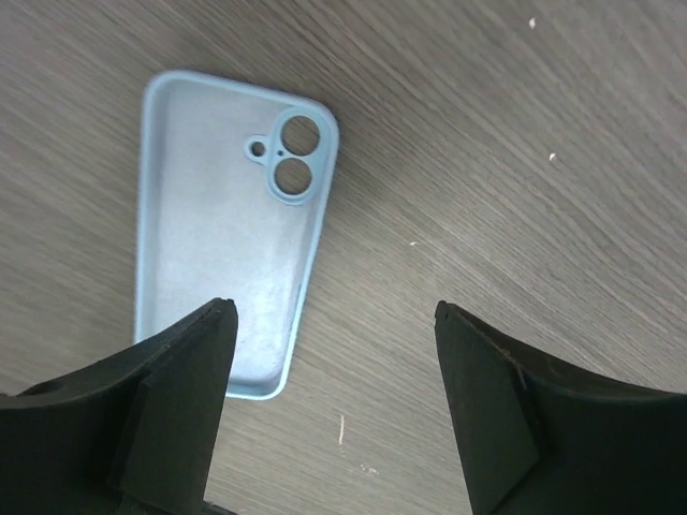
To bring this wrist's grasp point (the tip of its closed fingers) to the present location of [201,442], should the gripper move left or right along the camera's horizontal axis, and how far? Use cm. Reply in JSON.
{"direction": "left", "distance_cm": 3.5}

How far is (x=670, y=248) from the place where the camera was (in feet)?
0.696

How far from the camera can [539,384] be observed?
2.93 inches

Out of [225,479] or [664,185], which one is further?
[225,479]

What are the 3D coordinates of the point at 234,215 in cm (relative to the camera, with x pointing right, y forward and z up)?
(-4.8, 18.5, 2.0)

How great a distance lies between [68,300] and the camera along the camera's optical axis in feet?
0.669

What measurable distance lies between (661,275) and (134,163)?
10.39 inches

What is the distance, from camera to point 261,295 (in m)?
0.203

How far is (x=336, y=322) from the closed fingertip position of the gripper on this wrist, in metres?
0.071

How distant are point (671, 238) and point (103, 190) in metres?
0.272

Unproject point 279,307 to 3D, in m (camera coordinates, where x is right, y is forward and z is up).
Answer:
(-0.032, 0.209, -0.024)

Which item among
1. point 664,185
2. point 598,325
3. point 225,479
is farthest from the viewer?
point 225,479

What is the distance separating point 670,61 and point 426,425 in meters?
0.217

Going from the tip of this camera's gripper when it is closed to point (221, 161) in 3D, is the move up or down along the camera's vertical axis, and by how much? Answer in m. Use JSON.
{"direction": "up", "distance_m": 0.059}

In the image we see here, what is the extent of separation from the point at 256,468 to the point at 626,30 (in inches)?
11.57

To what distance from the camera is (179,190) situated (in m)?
0.179

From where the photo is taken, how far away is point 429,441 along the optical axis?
10.22 inches

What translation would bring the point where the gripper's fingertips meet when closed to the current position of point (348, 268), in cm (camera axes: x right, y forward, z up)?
(0.5, 5.7, 1.4)

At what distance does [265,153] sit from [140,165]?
0.180 ft

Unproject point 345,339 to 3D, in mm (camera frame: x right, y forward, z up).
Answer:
(0, 224, -42)

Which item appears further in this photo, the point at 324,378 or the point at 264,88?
the point at 324,378

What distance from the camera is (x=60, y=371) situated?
0.221 meters

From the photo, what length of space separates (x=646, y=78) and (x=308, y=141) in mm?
146

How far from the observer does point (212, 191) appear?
0.591 feet

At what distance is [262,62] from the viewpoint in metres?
0.165

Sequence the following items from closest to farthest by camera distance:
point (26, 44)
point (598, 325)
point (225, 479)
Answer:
point (26, 44)
point (598, 325)
point (225, 479)

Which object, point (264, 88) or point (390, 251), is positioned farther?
point (390, 251)
